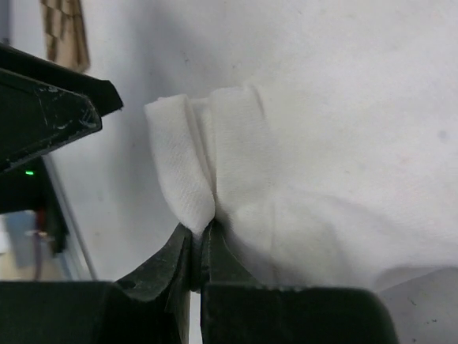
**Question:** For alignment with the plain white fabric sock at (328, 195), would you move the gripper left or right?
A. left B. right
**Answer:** B

